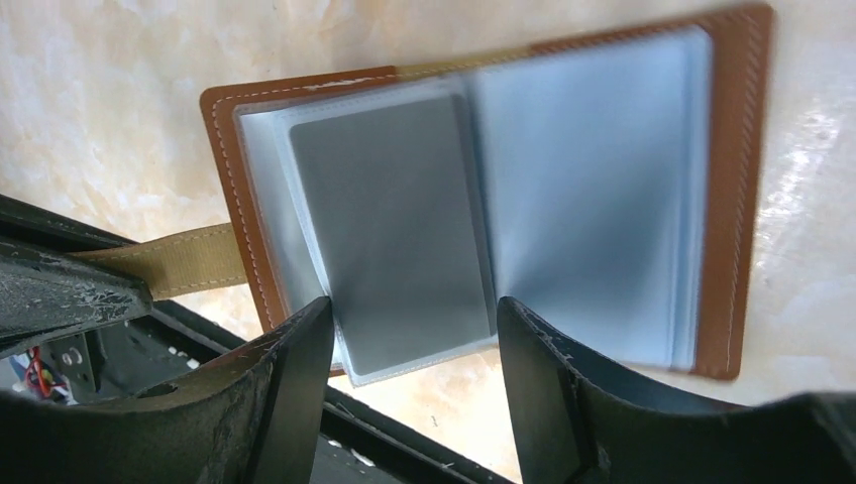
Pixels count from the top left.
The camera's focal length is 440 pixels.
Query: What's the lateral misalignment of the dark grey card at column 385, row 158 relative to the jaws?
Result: left 0.9 centimeters
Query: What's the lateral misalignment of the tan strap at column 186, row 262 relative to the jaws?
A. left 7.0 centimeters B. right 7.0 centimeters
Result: A. left 7.0 centimeters
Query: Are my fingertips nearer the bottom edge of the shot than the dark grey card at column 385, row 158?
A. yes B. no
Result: A. yes
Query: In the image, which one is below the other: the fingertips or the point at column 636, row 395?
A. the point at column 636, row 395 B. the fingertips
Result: A. the point at column 636, row 395
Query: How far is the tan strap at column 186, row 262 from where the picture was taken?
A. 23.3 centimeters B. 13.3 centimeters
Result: B. 13.3 centimeters
